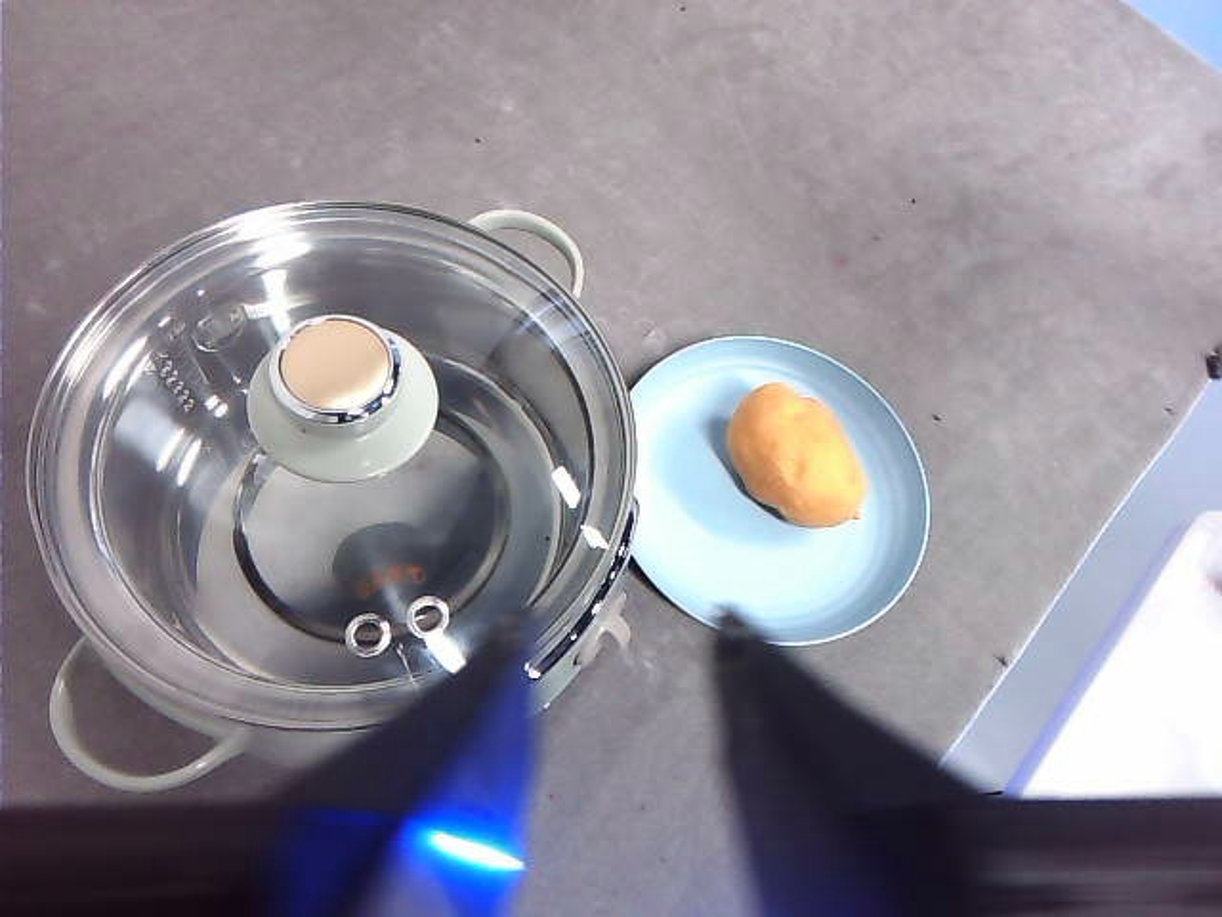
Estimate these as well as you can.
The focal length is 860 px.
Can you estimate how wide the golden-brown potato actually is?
Around 68mm.
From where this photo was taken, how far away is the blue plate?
Around 525mm.
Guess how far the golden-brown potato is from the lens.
Around 499mm.
